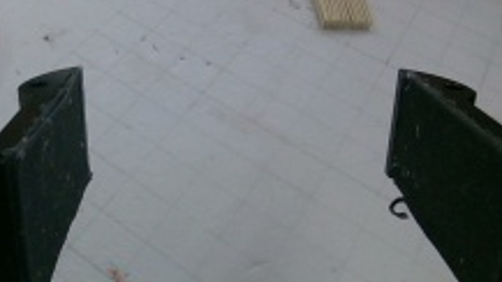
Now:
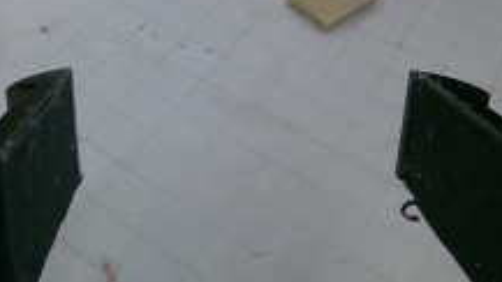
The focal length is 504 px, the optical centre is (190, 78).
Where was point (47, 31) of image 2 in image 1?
[50, 40]
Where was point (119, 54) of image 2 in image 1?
[121, 65]
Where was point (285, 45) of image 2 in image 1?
[281, 59]
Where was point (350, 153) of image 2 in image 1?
[342, 167]
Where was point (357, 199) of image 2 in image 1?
[349, 211]
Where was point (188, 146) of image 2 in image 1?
[190, 158]
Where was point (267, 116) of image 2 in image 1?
[264, 129]
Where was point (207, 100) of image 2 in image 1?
[207, 112]
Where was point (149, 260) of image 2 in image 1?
[155, 267]
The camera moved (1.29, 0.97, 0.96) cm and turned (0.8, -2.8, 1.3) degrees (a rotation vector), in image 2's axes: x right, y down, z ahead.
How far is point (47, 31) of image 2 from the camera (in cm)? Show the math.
In image 1: (50, 40)
Lens distortion: small
Corrected for the turn = (50, 40) rotated by (-0.8, 2.8, -1.3) degrees = (76, 50)
Shift in x = 76 − 47 = 29 px
Pixels from centre = 76 − 190 = -114 px
Depth = (focal length × move right − pixels from centre × move ahead) / shift = (504 × 1.29 − (-114) × 0.96) / 29 = (650.16 − (-109.44)) / 29 = 759.6 / 29 = 26.2 cm
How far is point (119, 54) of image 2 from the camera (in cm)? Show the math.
In image 1: (121, 65)
Lens distortion: small
Corrected for the turn = (121, 65) rotated by (-0.8, 2.8, -1.3) degrees = (146, 73)
Shift in x = 146 − 119 = 27 px
Pixels from centre = 146 − 190 = -44 px
Depth = (focal length × move right − pixels from centre × move ahead) / shift = (504 × 1.29 − (-44) × 0.96) / 27 = (650.16 − (-42.24)) / 27 = 692.4 / 27 = 25.6 cm
